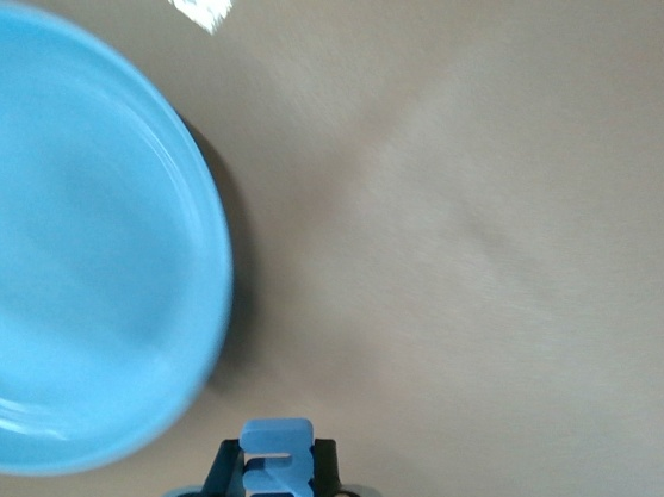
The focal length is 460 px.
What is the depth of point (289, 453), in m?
0.146
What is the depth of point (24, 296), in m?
0.219
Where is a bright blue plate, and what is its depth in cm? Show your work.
Location: (42, 238)
Opposite edges: (77, 28), (77, 471)
Span in pixels = 471 − 28 = 443 px
Real span ≈ 18.9 cm
Depth = focal length × real span / span in pixels = 460 × 18.9 / 443 = 19.6 cm
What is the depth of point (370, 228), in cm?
20.9
